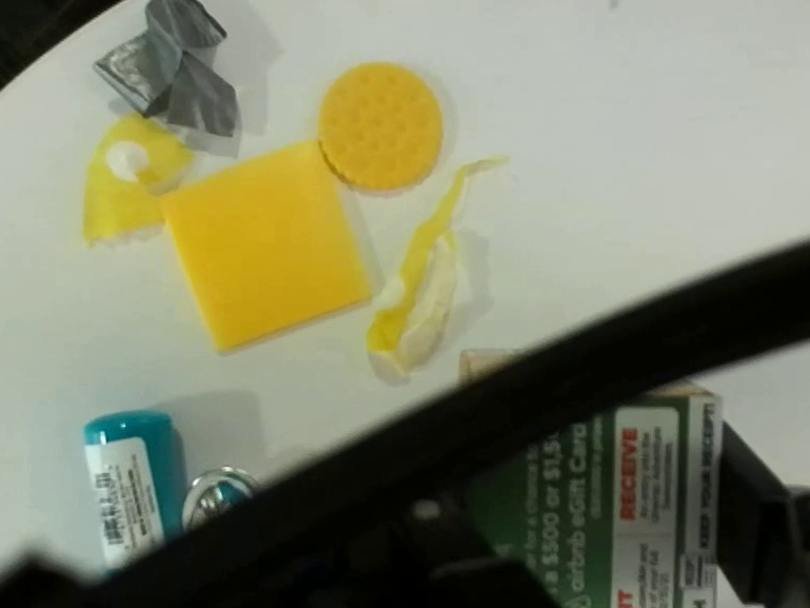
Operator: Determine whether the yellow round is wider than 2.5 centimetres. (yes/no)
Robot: Yes.
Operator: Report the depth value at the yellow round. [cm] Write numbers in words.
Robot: Thirty centimetres.
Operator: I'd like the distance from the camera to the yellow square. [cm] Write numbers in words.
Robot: Thirty centimetres.
